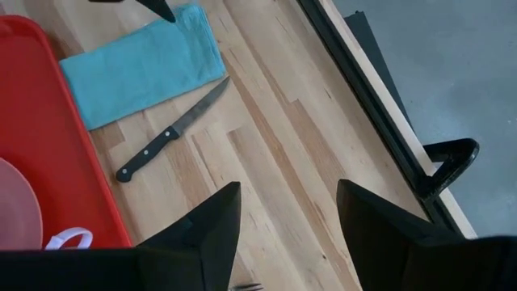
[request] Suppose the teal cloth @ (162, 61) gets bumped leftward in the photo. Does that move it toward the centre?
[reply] no
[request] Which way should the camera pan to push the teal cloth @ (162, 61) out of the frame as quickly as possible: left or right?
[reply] right
